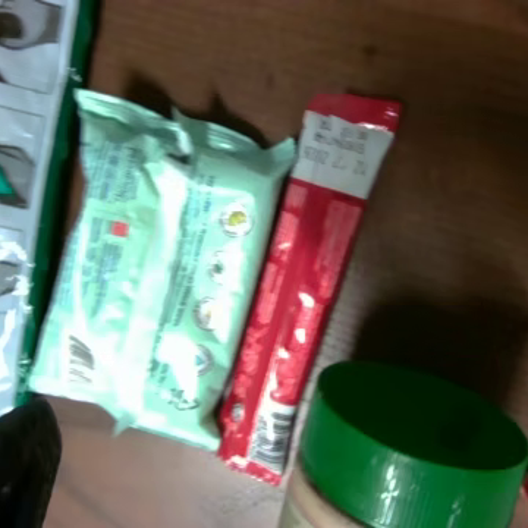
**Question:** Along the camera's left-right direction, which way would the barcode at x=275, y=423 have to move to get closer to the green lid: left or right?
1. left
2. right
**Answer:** 2

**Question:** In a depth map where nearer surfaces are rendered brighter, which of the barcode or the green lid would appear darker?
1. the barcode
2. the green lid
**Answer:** 1

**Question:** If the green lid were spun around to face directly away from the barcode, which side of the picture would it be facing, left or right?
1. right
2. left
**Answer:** 1

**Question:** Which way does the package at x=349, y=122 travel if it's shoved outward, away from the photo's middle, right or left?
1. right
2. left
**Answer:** 1

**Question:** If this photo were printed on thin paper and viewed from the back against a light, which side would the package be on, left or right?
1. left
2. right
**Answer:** 1

